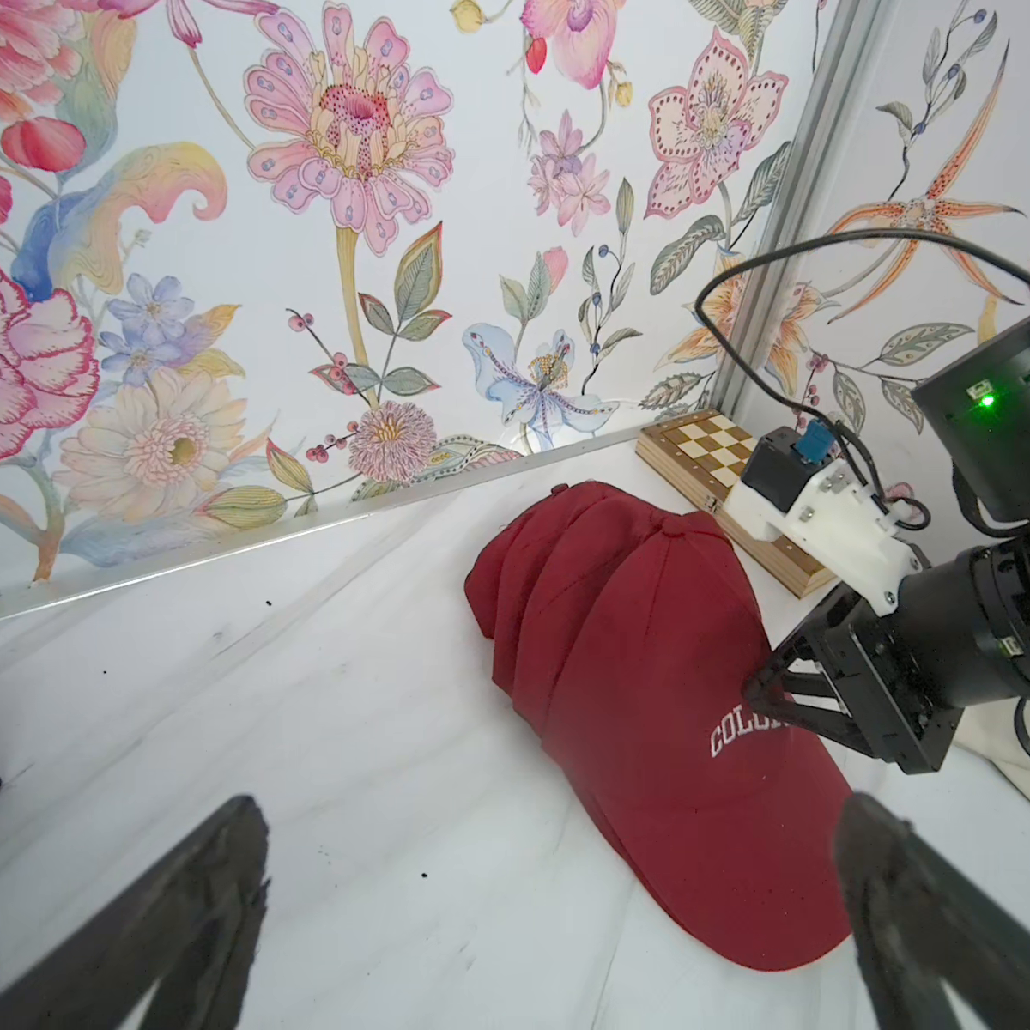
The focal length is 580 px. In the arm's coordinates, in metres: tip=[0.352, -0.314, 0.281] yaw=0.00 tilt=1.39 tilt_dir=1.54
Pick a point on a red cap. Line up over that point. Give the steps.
Red cap: pixel (711, 791)
Spot straight below the gripper: below the image
Gap right in the image ≈ 0.126 m
Gap up in the image ≈ 0.126 m
Image right, in the arm's axes = (cos(yaw), sin(yaw)) = (cos(0.00), sin(0.00)) = (1.000, 0.000)
Image up, in the arm's axes = (-sin(yaw), cos(yaw)) = (0.000, 1.000)
Move = gap right × image right + gap up × image up = 0.126 × (1.000, 0.000) + 0.126 × (0.000, 1.000) = (0.126, 0.126) m
Target = tip + move = (0.352, -0.314) + (0.126, 0.126) = (0.478, -0.188) m
Distance to move = √(0.126² + 0.126²) = 0.178 m
Lined up to begin with (within 0.02 m)? 0.178 ≥ 0.02, so no
